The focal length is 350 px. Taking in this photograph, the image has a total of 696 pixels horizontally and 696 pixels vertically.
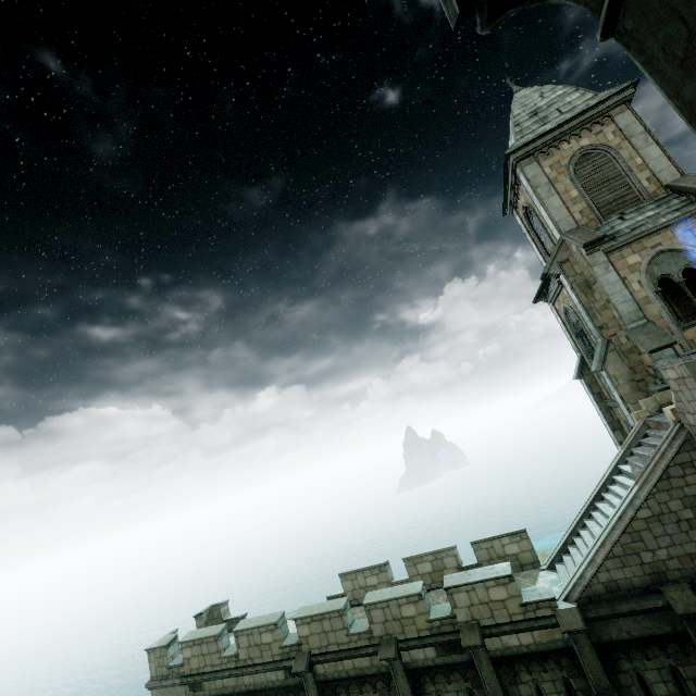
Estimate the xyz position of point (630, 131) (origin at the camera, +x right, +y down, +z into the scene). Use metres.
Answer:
(12.59, -9.68, 15.52)

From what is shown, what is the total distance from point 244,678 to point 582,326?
20668 millimetres

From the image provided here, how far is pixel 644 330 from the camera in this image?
1339cm

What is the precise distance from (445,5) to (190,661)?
20906 mm

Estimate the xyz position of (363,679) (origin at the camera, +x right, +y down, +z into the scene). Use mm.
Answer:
(548, 11508, 12094)

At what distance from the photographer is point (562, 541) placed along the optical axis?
13.0 meters

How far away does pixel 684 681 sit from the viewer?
909 cm

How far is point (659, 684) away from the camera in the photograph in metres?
9.27

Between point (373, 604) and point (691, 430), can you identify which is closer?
point (691, 430)

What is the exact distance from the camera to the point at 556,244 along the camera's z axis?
52.3ft

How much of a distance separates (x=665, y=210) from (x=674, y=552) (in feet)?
41.4

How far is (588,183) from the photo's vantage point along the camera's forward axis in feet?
52.3

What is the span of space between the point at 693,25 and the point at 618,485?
15.3m

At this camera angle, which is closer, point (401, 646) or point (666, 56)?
point (666, 56)

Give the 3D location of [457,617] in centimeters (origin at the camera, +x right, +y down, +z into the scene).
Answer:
(350, 862, 1114)

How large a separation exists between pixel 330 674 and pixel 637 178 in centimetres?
2323

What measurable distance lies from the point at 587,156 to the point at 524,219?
4134mm

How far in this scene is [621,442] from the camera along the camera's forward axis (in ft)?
56.6

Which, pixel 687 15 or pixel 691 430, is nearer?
pixel 687 15

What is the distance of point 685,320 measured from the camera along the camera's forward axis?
57.8ft

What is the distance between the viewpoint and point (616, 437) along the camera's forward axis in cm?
1736

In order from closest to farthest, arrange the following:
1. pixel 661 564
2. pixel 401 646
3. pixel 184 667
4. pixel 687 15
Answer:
pixel 687 15
pixel 661 564
pixel 401 646
pixel 184 667

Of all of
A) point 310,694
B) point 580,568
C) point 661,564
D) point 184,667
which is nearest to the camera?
point 661,564
